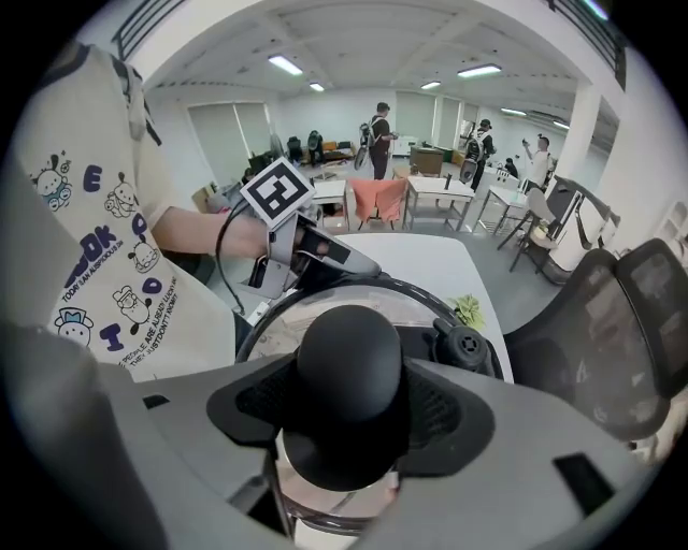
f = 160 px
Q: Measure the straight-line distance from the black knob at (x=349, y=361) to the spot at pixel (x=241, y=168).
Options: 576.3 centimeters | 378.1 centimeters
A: 576.3 centimeters
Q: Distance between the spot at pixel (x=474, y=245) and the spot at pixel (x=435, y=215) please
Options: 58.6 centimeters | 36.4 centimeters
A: 58.6 centimeters
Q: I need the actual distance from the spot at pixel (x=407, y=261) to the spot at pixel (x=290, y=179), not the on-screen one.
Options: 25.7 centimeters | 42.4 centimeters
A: 42.4 centimeters
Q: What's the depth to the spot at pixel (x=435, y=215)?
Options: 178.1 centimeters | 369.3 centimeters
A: 178.1 centimeters
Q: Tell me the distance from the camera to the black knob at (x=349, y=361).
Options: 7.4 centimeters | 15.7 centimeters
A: 7.4 centimeters
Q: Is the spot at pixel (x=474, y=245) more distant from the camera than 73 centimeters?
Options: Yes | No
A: Yes
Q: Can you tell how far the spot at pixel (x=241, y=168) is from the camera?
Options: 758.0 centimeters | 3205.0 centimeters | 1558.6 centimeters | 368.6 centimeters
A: 368.6 centimeters
